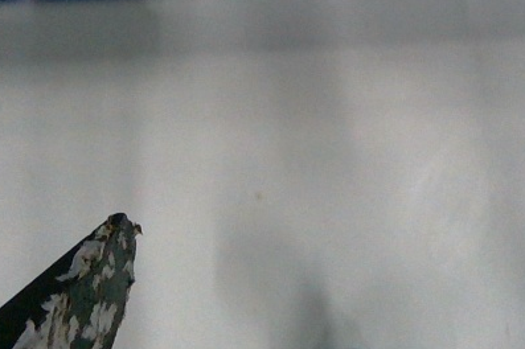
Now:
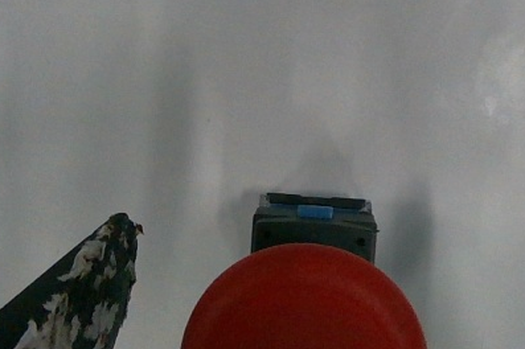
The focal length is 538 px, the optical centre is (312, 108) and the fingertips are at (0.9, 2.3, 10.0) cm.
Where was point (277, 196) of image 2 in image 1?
out of view
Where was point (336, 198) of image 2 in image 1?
out of view
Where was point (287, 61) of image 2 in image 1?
[304, 260]
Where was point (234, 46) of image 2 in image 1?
[265, 256]
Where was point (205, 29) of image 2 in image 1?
[243, 247]
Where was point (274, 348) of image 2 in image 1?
out of view
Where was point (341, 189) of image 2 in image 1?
[355, 347]
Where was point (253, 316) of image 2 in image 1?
out of view
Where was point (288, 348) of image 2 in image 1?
out of view
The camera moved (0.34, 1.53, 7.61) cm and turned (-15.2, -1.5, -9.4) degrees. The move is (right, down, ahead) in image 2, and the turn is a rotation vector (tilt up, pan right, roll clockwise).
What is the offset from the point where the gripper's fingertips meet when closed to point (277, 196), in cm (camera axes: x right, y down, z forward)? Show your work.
Match in image 1: out of view, so can't triangulate
Depth by eye: about 14.4 cm
Right of the camera = (x - centre x) * depth / focal length = (277 - 312) * 14.4 / 538 = -0.9 cm
Down from the camera = (y - centre y) * depth / focal length = (196 - 108) * 14.4 / 538 = 2.4 cm
From the fingertips = (right, down, depth) - fingertips = (-0.9, 2.4, 14.4) - (0.9, 2.3, 10.0) = (-1.8, 0.1, 4.4) cm
If I closed now, would that point be between the fingertips? no
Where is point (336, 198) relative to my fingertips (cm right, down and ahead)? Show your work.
Match in image 1: out of view, so can't triangulate
Depth by eye: about 14.0 cm
Right of the camera = (x - centre x) * depth / focal length = (336 - 312) * 14.0 / 538 = 0.6 cm
Down from the camera = (y - centre y) * depth / focal length = (198 - 108) * 14.0 / 538 = 2.3 cm
From the fingertips = (right, down, depth) - fingertips = (0.6, 2.3, 14.0) - (0.9, 2.3, 10.0) = (-0.3, 0.0, 4.0) cm
If I closed now, would that point be between the fingertips? no
